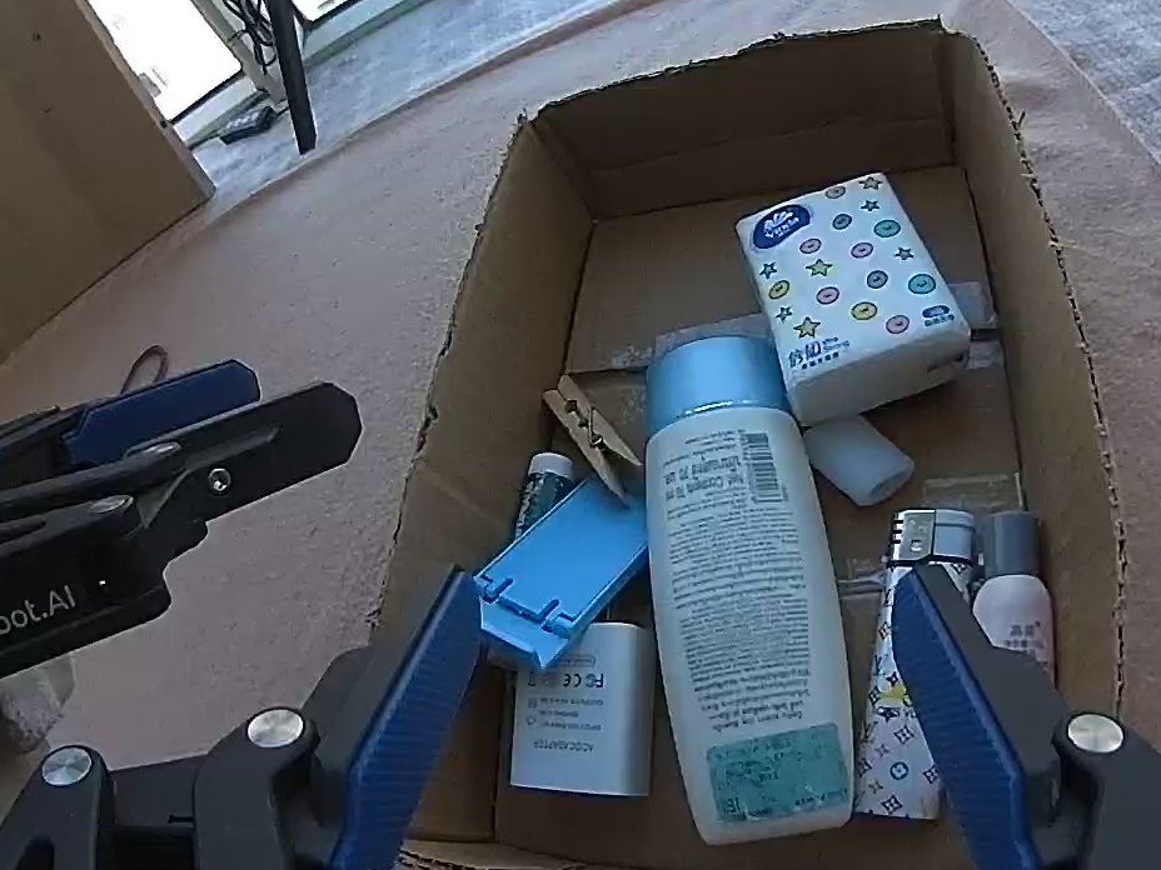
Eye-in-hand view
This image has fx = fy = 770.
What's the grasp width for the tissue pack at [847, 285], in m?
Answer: About 0.053m.
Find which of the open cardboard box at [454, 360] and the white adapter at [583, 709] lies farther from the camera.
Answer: The open cardboard box is farther.
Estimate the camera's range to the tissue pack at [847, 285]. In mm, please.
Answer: I'd say 220mm.
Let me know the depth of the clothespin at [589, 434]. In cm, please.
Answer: Somewhere near 24.4cm.
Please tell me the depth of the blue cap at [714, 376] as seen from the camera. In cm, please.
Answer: That's 22.6cm.
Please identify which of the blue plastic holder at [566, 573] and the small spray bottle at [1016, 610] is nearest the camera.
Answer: The small spray bottle sits closer.
